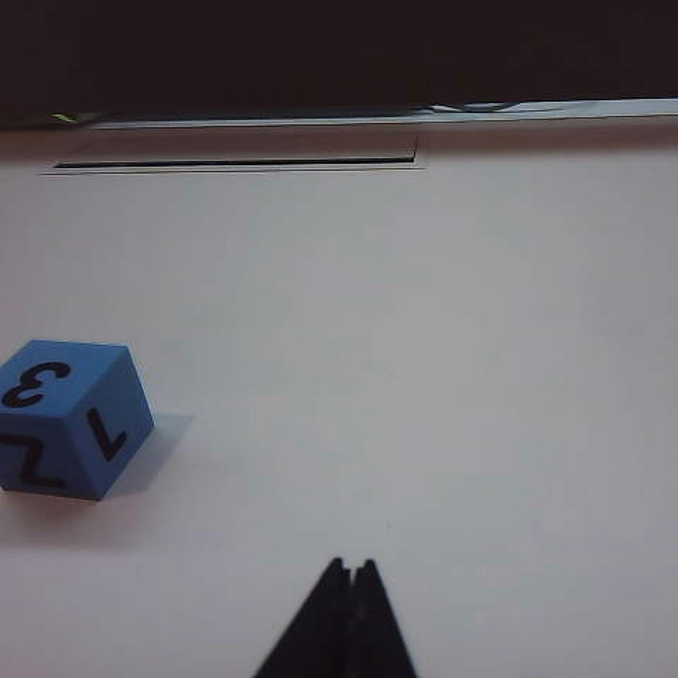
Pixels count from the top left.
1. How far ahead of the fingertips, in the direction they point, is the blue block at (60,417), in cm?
Around 13.5 centimeters to go.
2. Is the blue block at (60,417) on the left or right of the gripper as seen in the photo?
Looks like left.
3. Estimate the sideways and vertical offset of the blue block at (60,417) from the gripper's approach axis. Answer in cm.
The gripper should go 13.4 centimeters left and 7.8 centimeters down.
